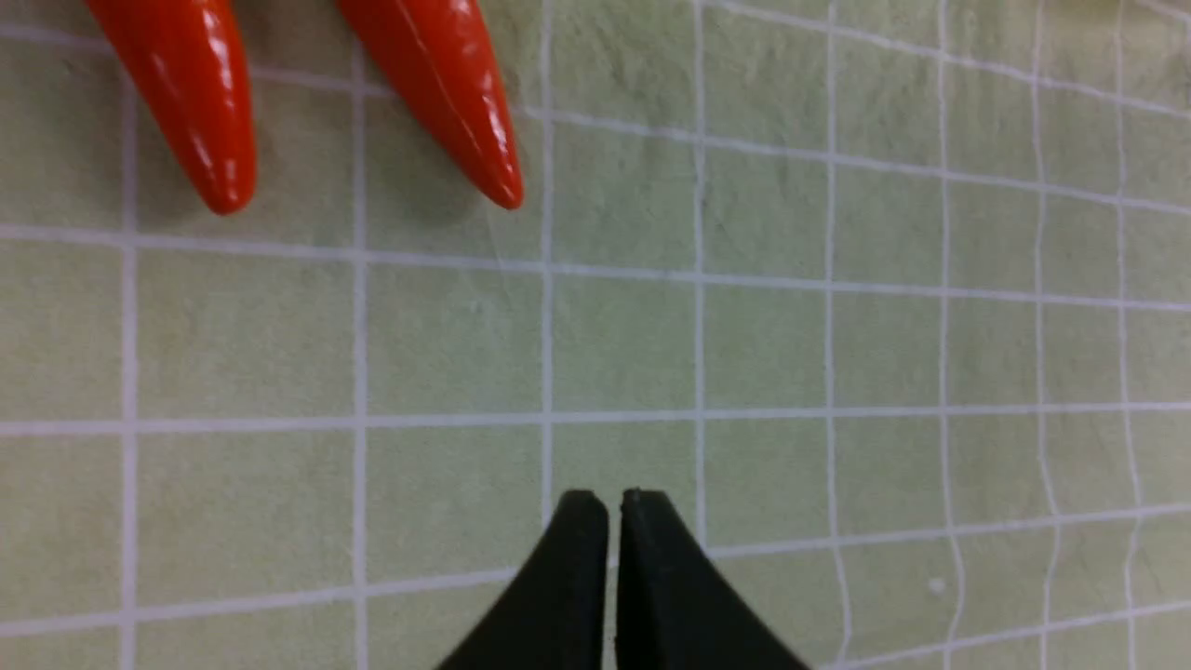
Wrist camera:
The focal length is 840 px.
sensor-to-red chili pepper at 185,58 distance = 16.7 cm
